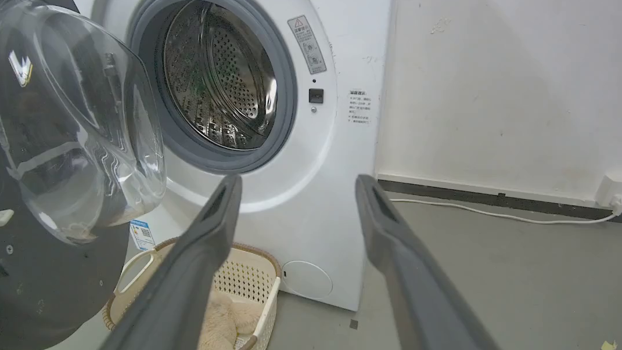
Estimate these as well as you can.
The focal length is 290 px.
[INFO] estimated 3D distance, pixel (x=236, y=100) to pixel (x=458, y=87): 0.65 m.
[INFO] spatial distance pixel (x=581, y=94) to pixel (x=302, y=249): 0.85 m.
[INFO] measured depth of pixel (x=579, y=221): 0.91 m.
[INFO] pixel (x=319, y=177) camera distance: 0.48 m.
[INFO] pixel (x=581, y=94) camera range: 0.77 m.
